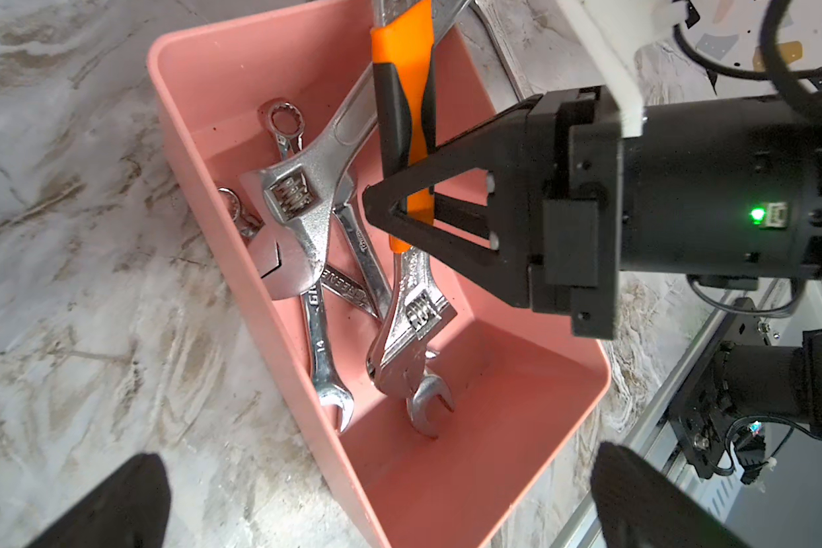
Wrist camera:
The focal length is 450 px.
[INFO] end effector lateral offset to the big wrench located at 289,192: 4.7 cm to the left
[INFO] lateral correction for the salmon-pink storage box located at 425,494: 2.3 cm to the right
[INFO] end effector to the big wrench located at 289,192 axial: 14.6 cm
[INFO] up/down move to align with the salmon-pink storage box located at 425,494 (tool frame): 13.8 cm down
